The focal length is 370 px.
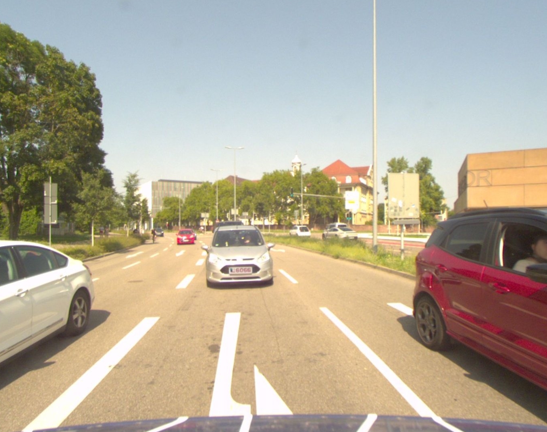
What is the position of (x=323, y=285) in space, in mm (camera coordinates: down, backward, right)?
(1883, -9995, 1284)

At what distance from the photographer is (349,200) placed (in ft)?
163

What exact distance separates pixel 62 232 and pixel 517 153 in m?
48.8

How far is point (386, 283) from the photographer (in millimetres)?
10084

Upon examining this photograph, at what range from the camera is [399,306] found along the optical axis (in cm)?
731

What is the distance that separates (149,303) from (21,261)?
391 cm

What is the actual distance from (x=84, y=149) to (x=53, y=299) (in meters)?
31.4

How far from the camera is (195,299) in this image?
27.8 feet

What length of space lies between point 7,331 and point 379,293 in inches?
288

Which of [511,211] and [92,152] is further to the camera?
[511,211]

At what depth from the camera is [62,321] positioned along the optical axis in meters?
4.63

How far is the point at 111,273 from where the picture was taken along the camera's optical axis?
44.7 ft

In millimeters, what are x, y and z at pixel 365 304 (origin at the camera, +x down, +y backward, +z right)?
(1811, -7550, 1825)

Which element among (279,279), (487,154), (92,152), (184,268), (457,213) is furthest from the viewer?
(457,213)

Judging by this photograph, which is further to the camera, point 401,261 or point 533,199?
point 533,199

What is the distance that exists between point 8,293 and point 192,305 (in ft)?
13.9

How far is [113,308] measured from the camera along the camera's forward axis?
7.47 m

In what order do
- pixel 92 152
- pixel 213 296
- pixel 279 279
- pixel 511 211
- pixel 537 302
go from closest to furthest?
pixel 537 302 < pixel 213 296 < pixel 279 279 < pixel 92 152 < pixel 511 211

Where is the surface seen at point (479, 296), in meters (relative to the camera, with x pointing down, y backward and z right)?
(0.74, -3.44, 1.84)

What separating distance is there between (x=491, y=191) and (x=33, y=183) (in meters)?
38.1

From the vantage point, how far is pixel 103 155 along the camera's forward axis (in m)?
32.1

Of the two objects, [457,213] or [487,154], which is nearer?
[487,154]

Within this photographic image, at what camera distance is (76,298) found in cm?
501
